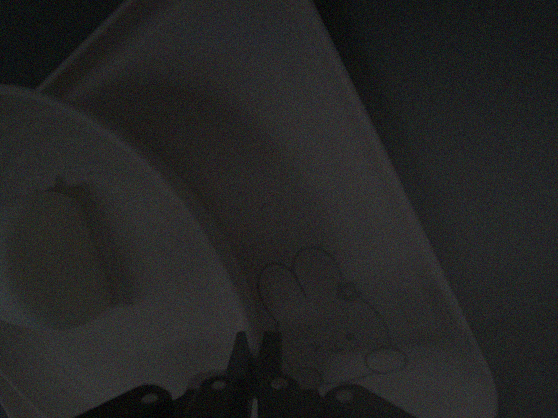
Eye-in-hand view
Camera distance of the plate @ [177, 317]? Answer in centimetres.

16.9

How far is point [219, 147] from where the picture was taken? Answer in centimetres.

16.6

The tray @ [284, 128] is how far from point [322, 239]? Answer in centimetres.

4.6

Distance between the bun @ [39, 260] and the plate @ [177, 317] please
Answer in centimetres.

5.8

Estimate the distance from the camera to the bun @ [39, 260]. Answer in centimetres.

15.1

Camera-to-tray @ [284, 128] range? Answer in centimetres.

15.3

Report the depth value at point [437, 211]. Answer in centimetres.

14.2

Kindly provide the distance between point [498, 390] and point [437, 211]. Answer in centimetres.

7.3

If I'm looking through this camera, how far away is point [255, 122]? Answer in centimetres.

15.7

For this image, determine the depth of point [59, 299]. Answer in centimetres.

15.5

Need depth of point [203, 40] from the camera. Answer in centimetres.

15.9

